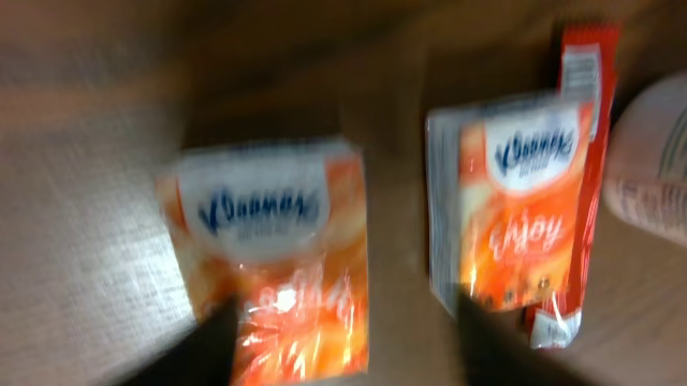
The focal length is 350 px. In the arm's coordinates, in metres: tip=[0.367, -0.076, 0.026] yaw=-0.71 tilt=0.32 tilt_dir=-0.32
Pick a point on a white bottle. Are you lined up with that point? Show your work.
White bottle: pixel (645, 177)
Going straight down, the gripper lands at: (332, 303)
Offset right in the image ~ 0.116 m
Offset up in the image ~ 0.030 m
Image right, in the arm's axes = (cos(yaw), sin(yaw)) = (cos(-0.71), sin(-0.71)) = (0.758, -0.652)
Image up, in the arm's axes = (-sin(yaw), cos(yaw)) = (0.652, 0.758)
Move = offset right * image right + offset up * image up = 0.116 * (0.758, -0.652) + 0.030 * (0.652, 0.758) = (0.107, -0.053) m
Goal = tip + move = (0.367, -0.076) + (0.107, -0.053) = (0.474, -0.129) m
Distance to move = sqrt(0.107**2 + (-0.053)**2) = 0.119 m
Lined up (within 0.02 m)? 0.119 >= 0.02, so no
